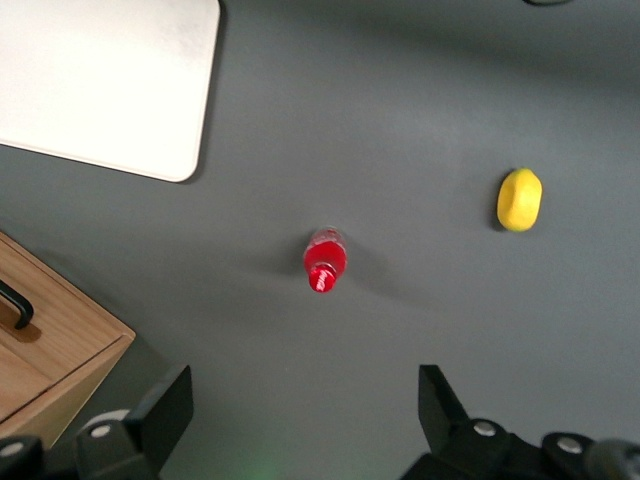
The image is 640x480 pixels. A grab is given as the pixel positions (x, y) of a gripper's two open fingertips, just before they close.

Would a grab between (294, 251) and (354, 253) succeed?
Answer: No

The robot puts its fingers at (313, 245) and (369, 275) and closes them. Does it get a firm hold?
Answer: No

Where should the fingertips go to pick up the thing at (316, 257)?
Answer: [[293, 270], [352, 275]]

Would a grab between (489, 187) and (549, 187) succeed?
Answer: Yes

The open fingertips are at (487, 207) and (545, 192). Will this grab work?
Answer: Yes

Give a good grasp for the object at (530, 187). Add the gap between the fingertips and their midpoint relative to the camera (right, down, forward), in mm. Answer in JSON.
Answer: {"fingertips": [[487, 195], [546, 203]], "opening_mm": 83, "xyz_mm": [269, -57, 536]}

